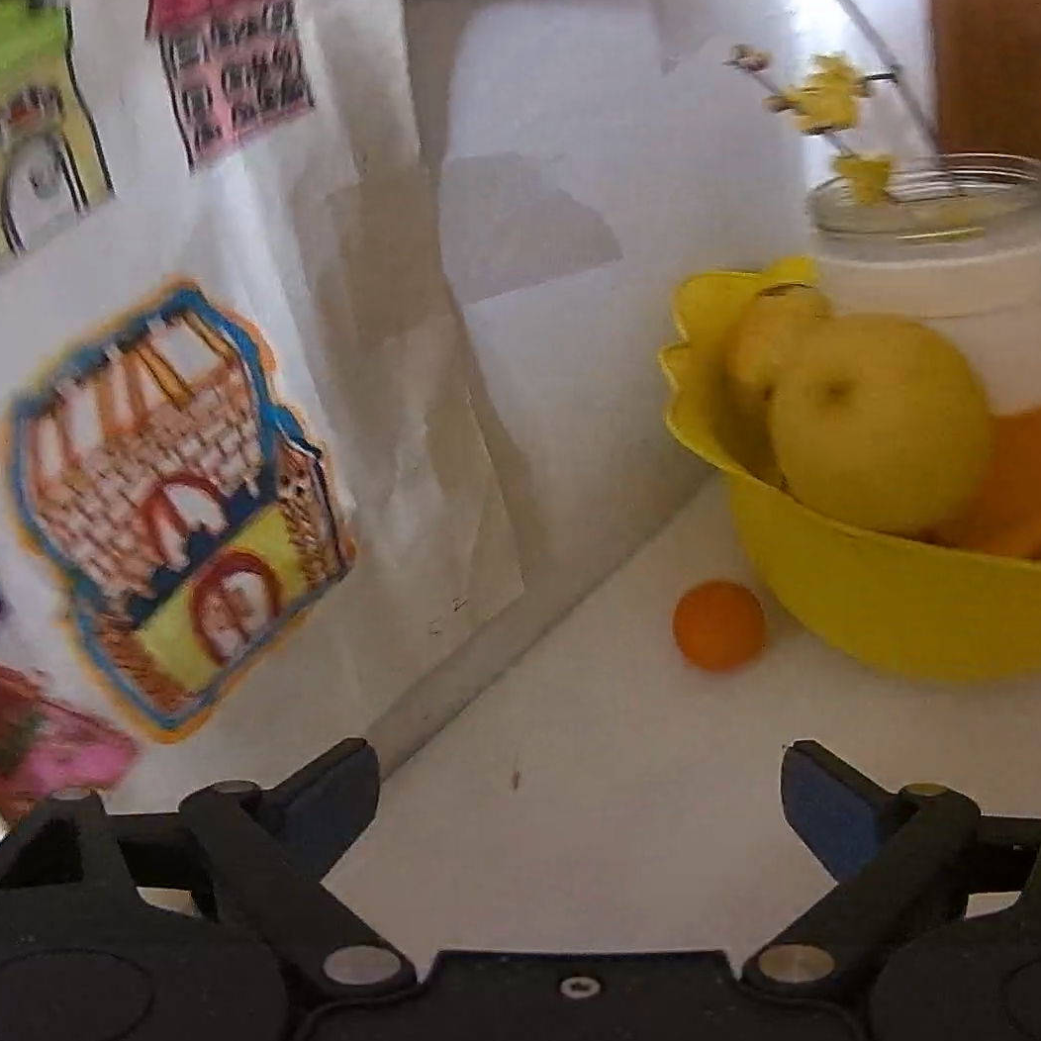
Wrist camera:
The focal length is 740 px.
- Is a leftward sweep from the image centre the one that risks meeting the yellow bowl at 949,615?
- no
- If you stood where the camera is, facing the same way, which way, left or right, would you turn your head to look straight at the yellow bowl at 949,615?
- right
